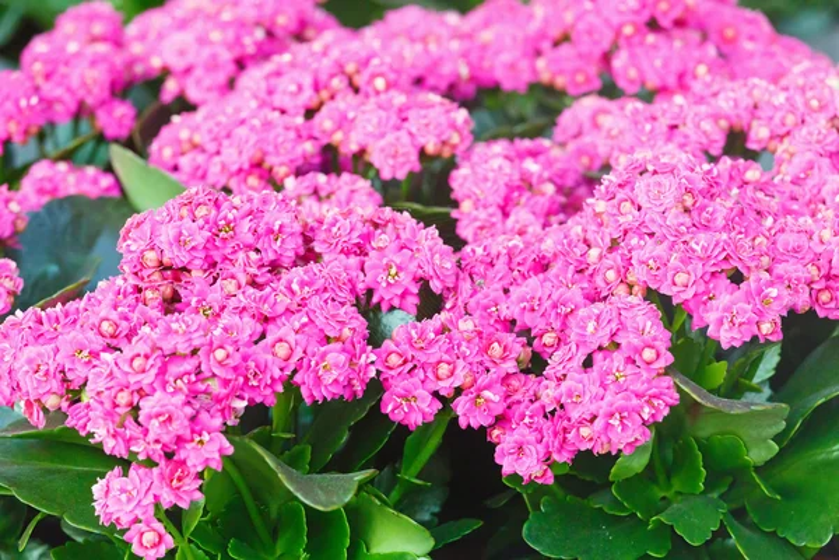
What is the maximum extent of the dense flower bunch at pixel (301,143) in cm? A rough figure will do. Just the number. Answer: 10
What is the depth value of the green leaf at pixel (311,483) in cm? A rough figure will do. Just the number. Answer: 36
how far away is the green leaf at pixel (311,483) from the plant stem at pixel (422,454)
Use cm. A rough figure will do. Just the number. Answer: 5
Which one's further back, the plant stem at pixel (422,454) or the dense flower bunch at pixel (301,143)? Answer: dense flower bunch
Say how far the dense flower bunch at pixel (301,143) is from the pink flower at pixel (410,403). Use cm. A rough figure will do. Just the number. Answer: 13
